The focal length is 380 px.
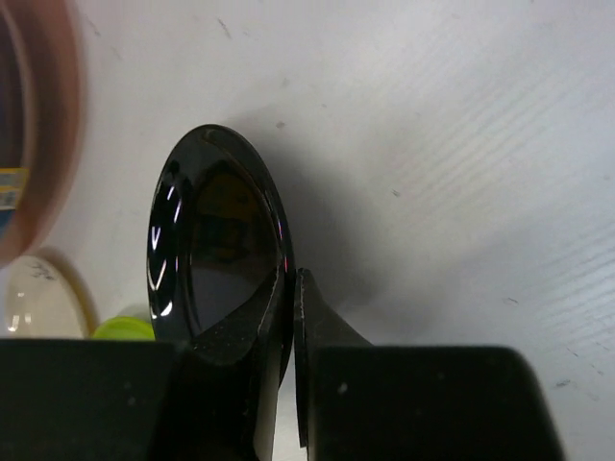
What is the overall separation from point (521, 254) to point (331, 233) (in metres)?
0.09

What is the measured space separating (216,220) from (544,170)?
15.6 centimetres

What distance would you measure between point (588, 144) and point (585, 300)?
57 millimetres

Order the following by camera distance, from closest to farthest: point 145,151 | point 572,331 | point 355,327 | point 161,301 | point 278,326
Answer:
point 278,326 < point 572,331 < point 355,327 < point 161,301 < point 145,151

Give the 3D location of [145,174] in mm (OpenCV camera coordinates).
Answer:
(-114, -44, 264)

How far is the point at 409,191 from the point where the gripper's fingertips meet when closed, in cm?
6.6

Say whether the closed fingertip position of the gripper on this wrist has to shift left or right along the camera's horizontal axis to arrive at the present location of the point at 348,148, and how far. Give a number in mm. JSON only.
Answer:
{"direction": "right", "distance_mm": 26}

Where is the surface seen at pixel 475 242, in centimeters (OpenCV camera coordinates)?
(7.0, 0.3, 15.6)

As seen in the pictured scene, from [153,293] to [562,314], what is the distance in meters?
0.21

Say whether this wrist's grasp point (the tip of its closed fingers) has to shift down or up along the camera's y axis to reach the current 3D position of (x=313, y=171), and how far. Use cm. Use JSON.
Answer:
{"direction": "up", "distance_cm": 5.0}

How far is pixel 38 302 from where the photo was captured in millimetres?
373

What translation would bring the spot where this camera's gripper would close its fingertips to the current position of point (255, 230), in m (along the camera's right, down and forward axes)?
(-0.020, -0.019, 0.041)

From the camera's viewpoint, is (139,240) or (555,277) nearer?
(555,277)

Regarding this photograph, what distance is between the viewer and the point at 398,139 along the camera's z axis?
6.60 inches

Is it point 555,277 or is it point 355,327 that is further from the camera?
point 355,327

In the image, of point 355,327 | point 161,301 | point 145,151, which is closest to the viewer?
point 355,327

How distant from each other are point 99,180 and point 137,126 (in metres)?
0.07

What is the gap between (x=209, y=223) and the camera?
0.21 meters

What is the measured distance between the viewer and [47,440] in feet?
0.09

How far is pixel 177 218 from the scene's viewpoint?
222 millimetres

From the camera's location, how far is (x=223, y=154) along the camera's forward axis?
18.2 centimetres

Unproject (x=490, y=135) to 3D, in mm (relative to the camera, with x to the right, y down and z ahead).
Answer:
(72, -40, 148)

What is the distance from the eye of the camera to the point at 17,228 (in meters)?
0.31

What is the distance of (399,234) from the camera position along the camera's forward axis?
17.3 cm

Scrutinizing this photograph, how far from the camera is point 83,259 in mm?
325

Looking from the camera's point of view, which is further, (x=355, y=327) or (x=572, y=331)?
(x=355, y=327)

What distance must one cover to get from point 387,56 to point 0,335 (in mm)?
533
